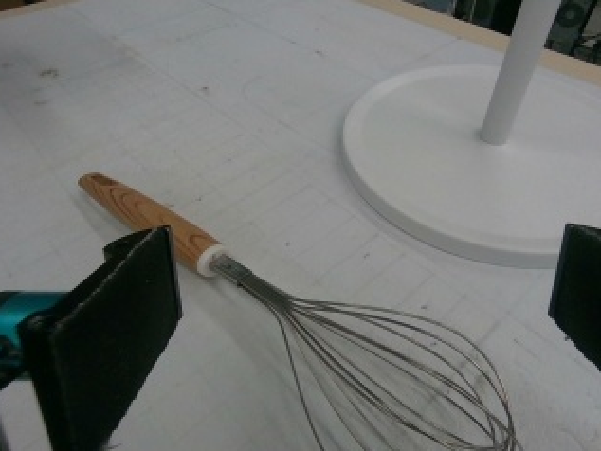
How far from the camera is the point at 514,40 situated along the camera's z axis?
228mm

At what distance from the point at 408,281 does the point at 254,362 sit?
8.6 cm

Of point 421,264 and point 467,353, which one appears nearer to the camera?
point 467,353

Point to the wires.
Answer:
[393, 376]

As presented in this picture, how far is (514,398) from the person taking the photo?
16.7 centimetres

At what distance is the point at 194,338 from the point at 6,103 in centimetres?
30.0

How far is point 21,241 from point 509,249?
271mm

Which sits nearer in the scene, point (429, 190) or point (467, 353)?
point (467, 353)

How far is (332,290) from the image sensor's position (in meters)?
0.21

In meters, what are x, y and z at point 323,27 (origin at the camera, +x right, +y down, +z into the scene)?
(0.025, -0.214, 0.442)

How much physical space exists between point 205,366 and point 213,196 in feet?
0.37

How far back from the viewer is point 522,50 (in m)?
0.23

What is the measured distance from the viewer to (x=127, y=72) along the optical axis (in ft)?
1.27

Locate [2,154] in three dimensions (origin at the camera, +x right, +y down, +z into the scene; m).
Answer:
(-0.214, -0.051, 0.306)

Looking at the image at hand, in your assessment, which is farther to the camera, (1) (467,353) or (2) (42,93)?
(2) (42,93)

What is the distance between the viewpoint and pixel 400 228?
234 mm

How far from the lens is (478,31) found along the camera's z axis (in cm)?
42.4

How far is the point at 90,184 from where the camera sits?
0.833 ft
